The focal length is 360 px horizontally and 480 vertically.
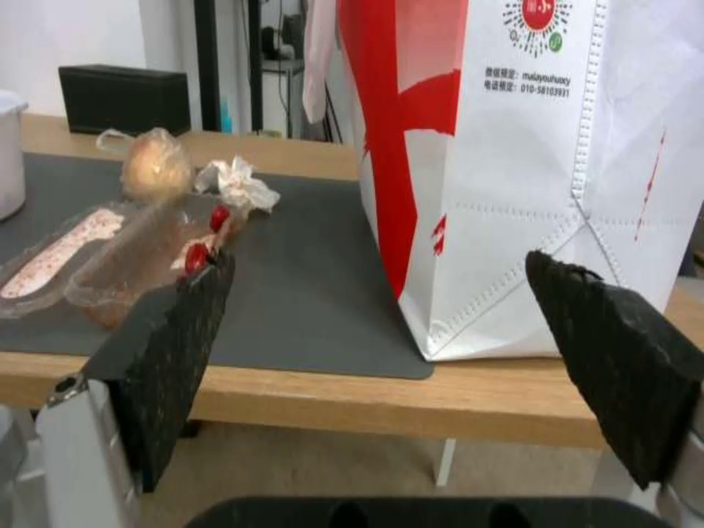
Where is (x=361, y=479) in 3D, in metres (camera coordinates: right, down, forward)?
(0.027, 0.520, 1.141)

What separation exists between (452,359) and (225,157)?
0.57m

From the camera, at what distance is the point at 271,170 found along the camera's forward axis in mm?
659

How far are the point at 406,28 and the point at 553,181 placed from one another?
129mm

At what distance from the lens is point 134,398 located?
0.257 ft

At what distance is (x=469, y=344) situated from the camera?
0.28 metres

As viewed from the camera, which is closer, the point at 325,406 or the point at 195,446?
the point at 325,406

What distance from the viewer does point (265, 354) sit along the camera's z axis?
290 millimetres

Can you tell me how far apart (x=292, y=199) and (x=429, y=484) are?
91.7 centimetres

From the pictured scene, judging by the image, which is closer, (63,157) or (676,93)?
(676,93)

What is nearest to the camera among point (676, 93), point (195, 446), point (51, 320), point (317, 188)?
point (676, 93)

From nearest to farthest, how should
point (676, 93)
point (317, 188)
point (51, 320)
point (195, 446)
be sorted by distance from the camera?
point (676, 93) < point (51, 320) < point (317, 188) < point (195, 446)

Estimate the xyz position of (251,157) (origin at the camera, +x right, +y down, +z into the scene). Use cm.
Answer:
(-20.3, -15.7, 71.5)

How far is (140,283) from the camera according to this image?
1.089 feet

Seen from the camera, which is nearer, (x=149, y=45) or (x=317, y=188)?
(x=317, y=188)

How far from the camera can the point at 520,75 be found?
9.17 inches

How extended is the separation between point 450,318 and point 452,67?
13.6cm

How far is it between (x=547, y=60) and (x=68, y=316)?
39.9 cm

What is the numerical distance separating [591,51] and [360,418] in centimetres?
24.1

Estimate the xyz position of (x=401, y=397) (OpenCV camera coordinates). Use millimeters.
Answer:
(35, 75, 264)

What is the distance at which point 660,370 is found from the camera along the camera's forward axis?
7.6cm

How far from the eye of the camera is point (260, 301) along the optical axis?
345 millimetres

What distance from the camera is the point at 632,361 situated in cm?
8.3
